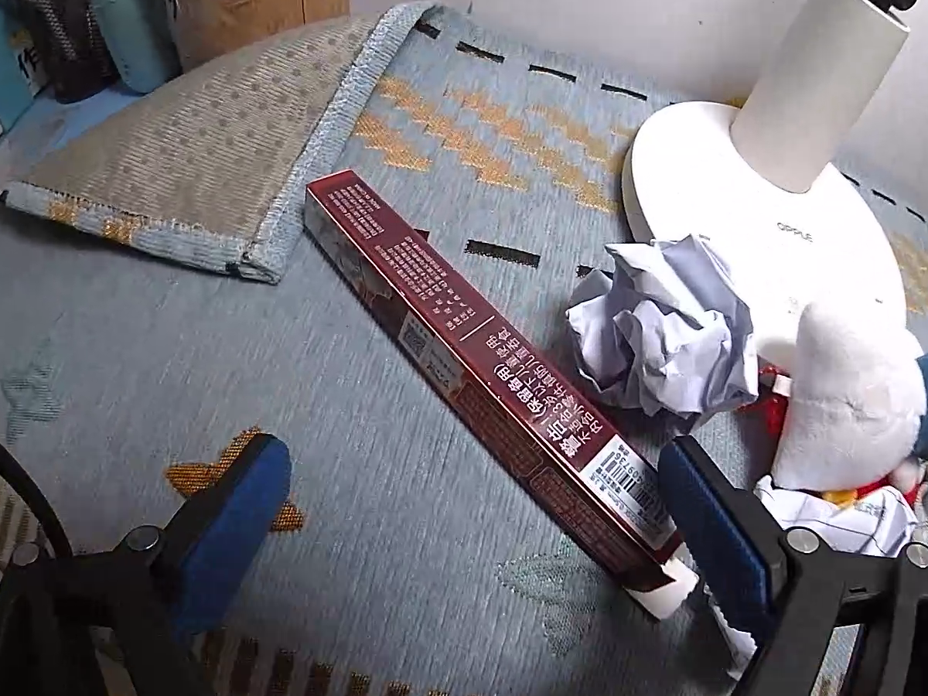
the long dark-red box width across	0.03 metres
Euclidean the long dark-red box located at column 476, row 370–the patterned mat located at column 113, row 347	0.13 metres
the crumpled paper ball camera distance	0.10 metres
